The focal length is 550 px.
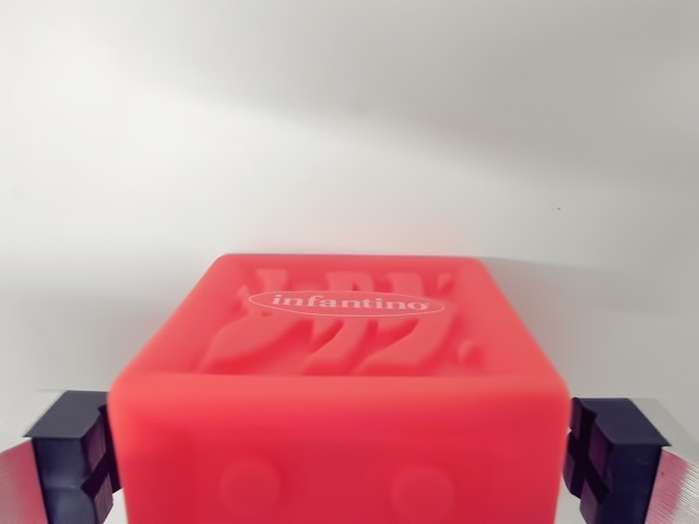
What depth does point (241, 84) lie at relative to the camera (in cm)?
10.3

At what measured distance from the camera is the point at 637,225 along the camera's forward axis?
0.110 m

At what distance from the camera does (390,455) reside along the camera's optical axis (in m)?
0.070

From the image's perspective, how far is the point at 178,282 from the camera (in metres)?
0.114

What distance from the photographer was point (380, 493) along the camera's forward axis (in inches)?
2.82

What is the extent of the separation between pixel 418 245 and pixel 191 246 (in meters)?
0.046

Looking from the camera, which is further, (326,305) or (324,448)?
(326,305)

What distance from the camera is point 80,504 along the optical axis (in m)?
0.086

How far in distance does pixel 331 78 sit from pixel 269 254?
36 millimetres

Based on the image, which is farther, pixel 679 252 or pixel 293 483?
pixel 679 252

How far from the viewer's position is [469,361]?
0.079 m

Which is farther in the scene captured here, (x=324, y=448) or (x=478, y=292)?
(x=478, y=292)

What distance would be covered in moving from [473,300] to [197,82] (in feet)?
0.211

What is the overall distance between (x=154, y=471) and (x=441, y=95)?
0.078 meters

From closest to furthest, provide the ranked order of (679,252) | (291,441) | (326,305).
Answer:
(291,441)
(326,305)
(679,252)

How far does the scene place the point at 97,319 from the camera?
117 millimetres

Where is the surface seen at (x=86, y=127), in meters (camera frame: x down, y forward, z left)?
(-0.026, 0.105, 0.051)

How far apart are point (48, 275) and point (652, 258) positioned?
0.402 ft

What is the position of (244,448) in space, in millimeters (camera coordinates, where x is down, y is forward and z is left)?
(23, 69, 14)

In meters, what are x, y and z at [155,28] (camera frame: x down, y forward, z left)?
(-0.042, 0.100, 0.037)

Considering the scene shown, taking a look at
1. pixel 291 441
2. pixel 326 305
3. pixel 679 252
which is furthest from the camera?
pixel 679 252

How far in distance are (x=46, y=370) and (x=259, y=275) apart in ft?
0.186

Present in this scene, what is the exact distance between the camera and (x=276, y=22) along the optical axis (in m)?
0.100
